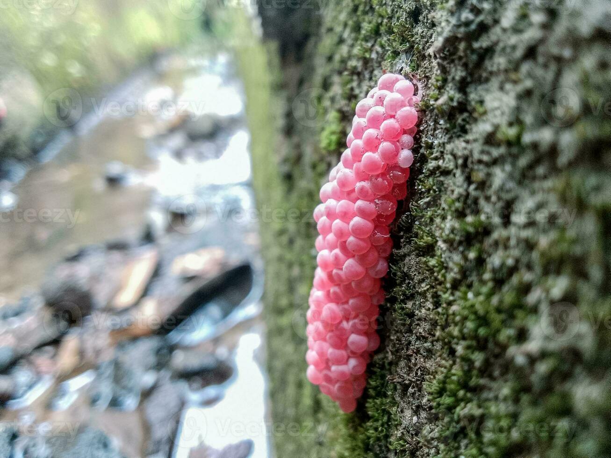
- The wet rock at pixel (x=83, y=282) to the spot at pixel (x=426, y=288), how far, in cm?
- 91.8 centimetres
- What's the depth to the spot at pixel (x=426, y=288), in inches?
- 15.4 inches
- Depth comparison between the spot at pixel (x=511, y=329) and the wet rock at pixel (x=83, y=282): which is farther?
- the wet rock at pixel (x=83, y=282)
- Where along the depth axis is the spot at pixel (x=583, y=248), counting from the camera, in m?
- 0.267 metres
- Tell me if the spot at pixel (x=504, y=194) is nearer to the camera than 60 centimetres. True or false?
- true
